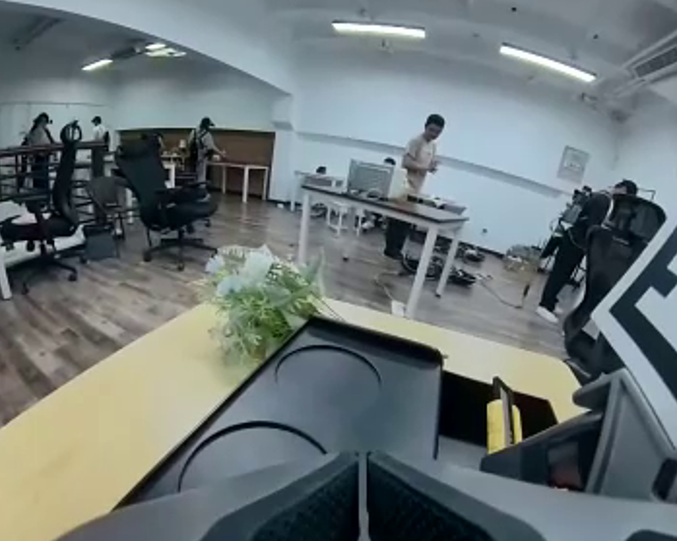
Relative to the camera, is pixel 478,413 nearer than pixel 532,107?

yes

From the viewpoint of this shot, is pixel 125,253 under 1 m away?

no

Which is nearest the camera out of pixel 371,433 and pixel 538,86?

pixel 371,433

Please report the distance between the lens and pixel 435,419. (in m) Digits only.

0.18

